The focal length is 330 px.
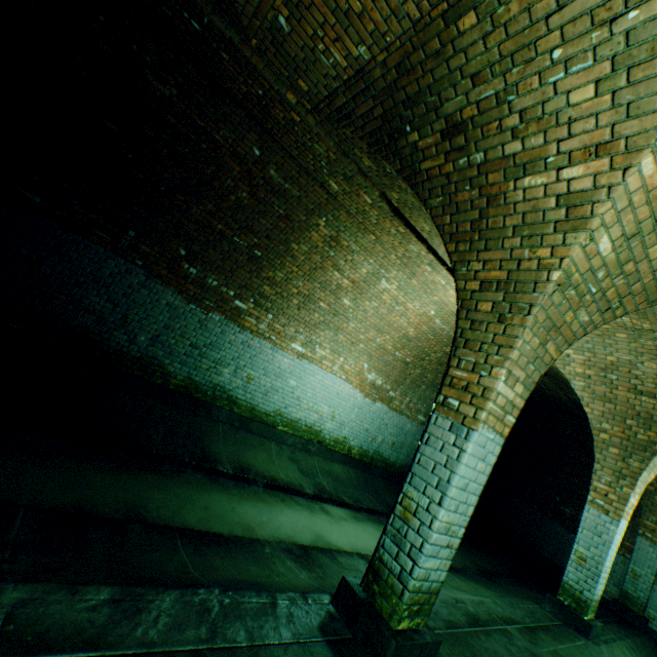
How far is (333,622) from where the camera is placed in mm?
2531

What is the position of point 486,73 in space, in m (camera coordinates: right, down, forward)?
(1.20, -1.94, 2.50)

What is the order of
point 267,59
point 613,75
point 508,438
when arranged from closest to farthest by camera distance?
point 613,75, point 267,59, point 508,438

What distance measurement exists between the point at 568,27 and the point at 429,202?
154 centimetres

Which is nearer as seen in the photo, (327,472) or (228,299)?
(228,299)

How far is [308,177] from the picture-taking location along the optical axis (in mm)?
5168

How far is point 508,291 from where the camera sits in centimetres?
280

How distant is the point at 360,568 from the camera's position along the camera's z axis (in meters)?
4.34

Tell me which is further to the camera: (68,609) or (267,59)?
(267,59)

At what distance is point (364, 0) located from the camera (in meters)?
2.59

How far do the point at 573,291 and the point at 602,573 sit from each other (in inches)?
217

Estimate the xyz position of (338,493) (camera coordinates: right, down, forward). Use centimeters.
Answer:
(21, 355, 707)

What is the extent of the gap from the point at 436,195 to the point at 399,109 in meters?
0.89

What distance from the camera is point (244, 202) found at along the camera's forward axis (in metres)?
5.67

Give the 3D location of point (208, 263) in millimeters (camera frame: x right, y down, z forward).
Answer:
(-2193, -1195, 6023)

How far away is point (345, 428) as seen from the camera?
27.8 ft

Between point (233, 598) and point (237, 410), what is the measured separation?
4.72 meters

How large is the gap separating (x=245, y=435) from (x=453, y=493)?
4952 millimetres

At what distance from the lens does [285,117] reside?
4066 mm

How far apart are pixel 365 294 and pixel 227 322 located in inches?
119

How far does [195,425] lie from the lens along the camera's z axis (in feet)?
19.5

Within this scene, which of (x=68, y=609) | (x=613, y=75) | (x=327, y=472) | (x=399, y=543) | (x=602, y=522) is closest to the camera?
(x=68, y=609)
